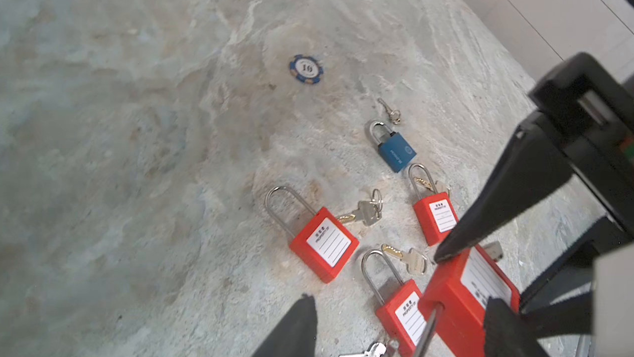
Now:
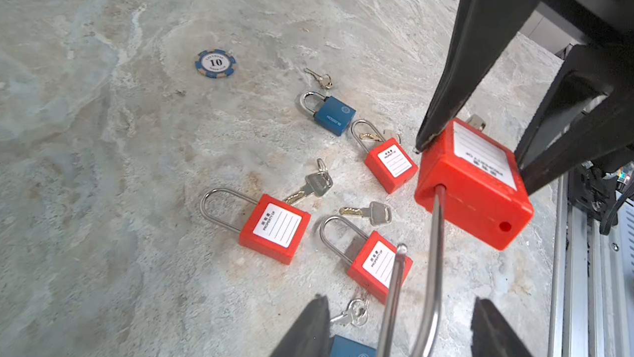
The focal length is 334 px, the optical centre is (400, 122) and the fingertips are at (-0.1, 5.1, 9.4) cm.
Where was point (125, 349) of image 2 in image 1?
[169, 313]
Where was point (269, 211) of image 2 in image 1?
[324, 225]
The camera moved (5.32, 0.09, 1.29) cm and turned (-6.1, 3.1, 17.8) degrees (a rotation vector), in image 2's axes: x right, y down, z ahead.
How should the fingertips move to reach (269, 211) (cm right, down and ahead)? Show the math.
Same point in image 1: (324, 225)
Lens distortion: small
Corrected for the turn = (324, 225) rotated by (6.1, -3.1, -17.8) degrees = (337, 209)
Parallax in x = 337 - 269 = 68 px
Pixels from centre = 337 - 400 = -63 px
Depth = (focal length × move right - pixels from centre × move ahead) / parallax = (334 × 5.32 - (-63) × 1.29) / 68 = (1776.88 - (-81.27)) / 68 = 1858.15 / 68 = 27.3 cm
Right of the camera ≈ -10.7 cm
Down from the camera ≈ 6.8 cm
From the fingertips = (right, down, depth) - fingertips = (-10.7, 6.8, 27.3) - (-0.1, 5.1, 9.4) = (-10.6, 1.7, 17.9) cm
Between the fingers? no
